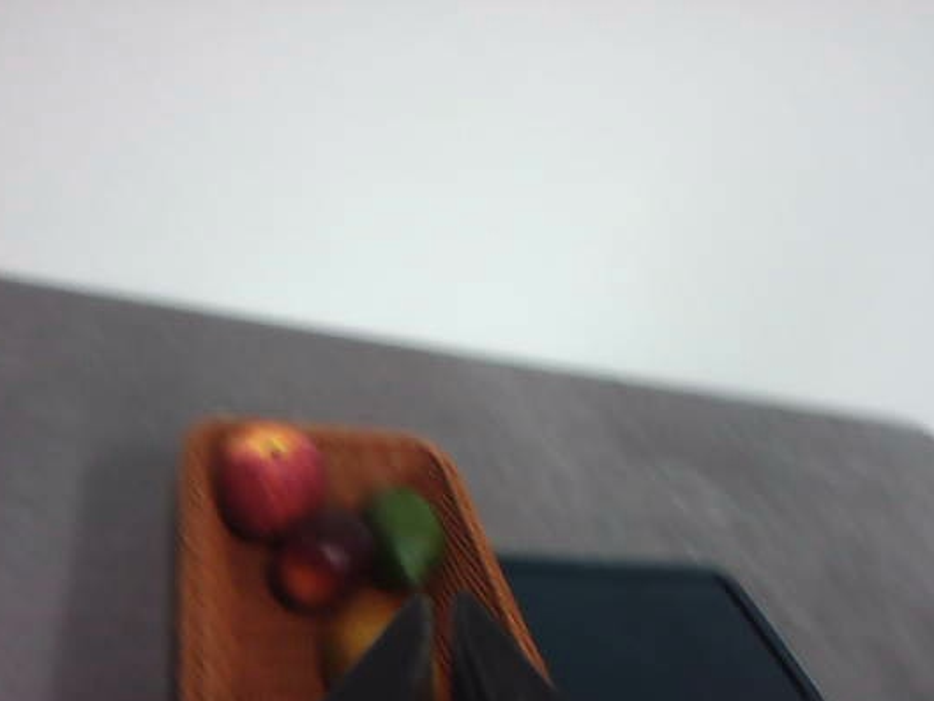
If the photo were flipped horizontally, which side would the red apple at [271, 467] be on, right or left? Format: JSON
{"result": "right"}

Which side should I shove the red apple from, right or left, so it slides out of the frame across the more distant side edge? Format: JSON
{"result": "left"}

